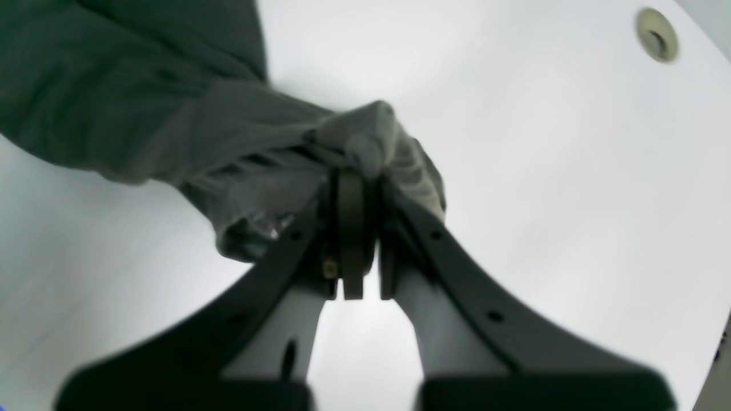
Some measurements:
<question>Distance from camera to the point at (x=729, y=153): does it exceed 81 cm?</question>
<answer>No</answer>
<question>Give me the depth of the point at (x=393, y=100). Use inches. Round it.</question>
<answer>11 in</answer>
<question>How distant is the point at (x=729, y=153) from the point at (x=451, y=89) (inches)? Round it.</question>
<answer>13 in</answer>
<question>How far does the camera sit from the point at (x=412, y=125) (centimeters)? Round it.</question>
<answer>28 cm</answer>
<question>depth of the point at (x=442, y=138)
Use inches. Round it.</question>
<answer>11 in</answer>
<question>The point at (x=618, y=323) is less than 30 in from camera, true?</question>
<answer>Yes</answer>
